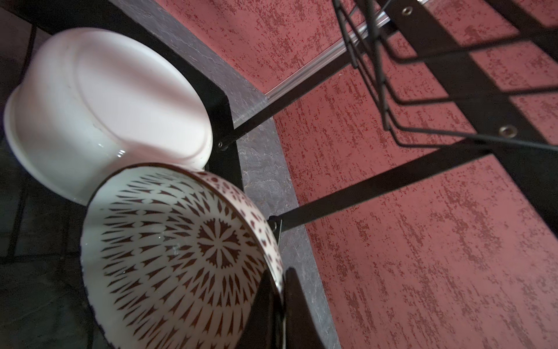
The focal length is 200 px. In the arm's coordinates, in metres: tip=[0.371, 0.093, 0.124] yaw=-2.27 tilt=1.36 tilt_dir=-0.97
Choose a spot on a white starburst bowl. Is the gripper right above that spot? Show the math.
White starburst bowl: pixel (179, 244)
Where the gripper would land: (188, 303)
Gap right in the image ≈ -0.020 m
Gap up in the image ≈ 0.029 m
Image right, in the arm's axes = (cos(yaw), sin(yaw)) = (cos(-2.27), sin(-2.27)) = (-0.644, -0.765)
Image up, in the arm's axes = (-sin(yaw), cos(yaw)) = (0.765, -0.644)
Move = gap right × image right + gap up × image up = -0.020 × (-0.644, -0.765) + 0.029 × (0.765, -0.644) = (0.035, -0.003) m
Target = tip + move = (0.371, 0.093) + (0.035, -0.003) = (0.406, 0.090) m
Length of the move = √(0.035² + (-0.003)²) = 0.035 m
Lined up (within 0.02 m)? 0.035 ≥ 0.02, so no
